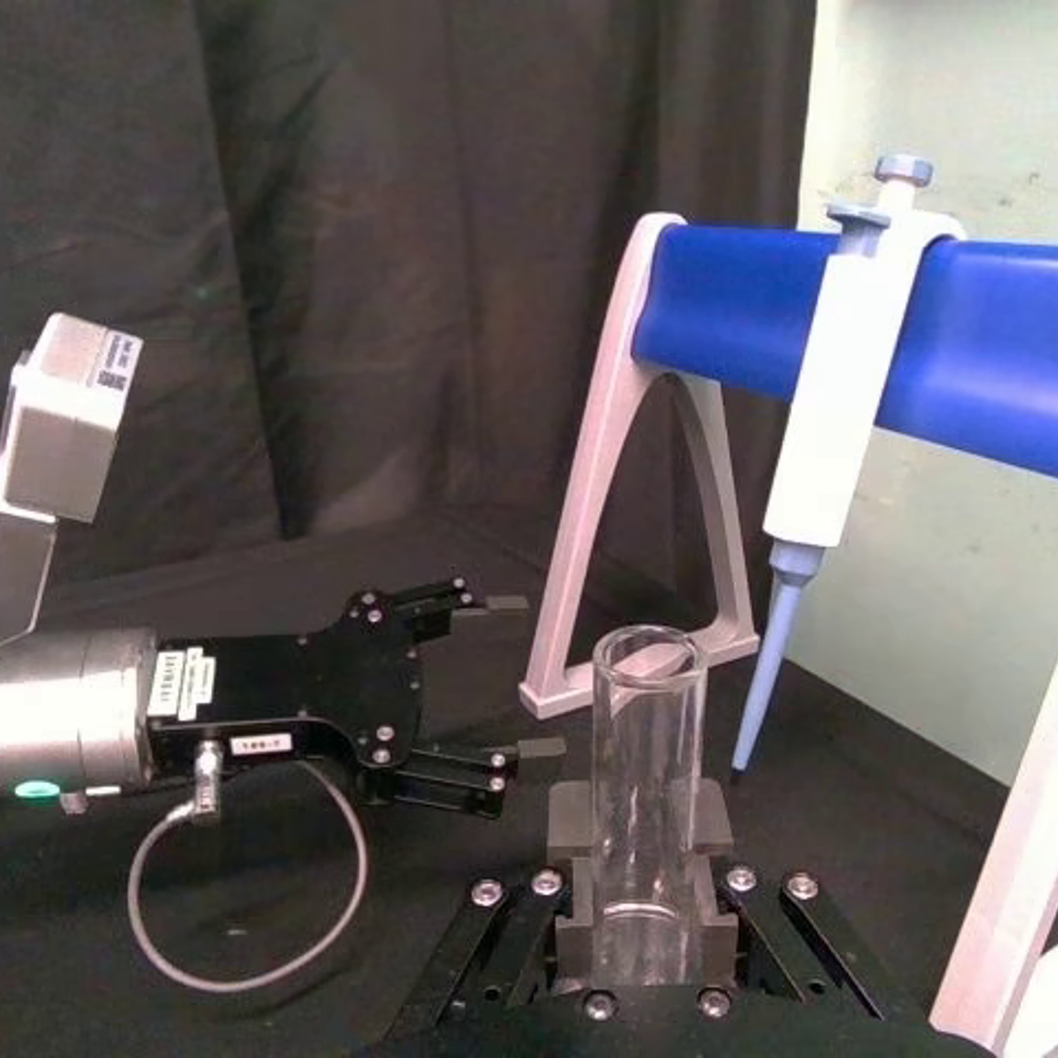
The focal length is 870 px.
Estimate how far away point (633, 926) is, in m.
0.140
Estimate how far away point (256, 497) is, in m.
0.732
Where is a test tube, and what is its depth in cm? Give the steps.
Position in the image: (646, 739)
Endpoints: (593, 806), (692, 807)
Size in the image = √((692 - 593)² + (807 - 806)²) = 99 px
Real size ≈ 1.6 cm
Depth = focal length · real size / size in the image = 870 · 1.6 / 99 = 14.1 cm
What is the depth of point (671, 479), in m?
0.907
